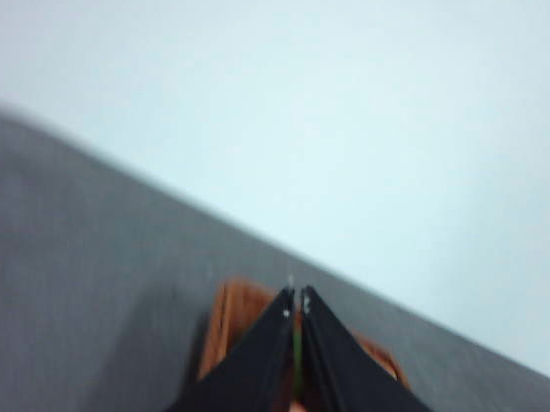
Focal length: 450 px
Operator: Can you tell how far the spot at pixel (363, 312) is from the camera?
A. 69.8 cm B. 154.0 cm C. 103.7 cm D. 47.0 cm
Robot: A
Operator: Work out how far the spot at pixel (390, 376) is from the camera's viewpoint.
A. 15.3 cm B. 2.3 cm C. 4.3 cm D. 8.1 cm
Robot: D
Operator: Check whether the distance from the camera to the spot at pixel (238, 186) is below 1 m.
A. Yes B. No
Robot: A
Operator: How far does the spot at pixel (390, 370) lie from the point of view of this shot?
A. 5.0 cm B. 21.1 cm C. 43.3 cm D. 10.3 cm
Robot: C
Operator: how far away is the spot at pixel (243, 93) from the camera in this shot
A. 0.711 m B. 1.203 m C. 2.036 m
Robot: A
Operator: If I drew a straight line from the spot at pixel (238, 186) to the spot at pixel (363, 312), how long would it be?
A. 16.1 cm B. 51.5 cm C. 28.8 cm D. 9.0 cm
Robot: C
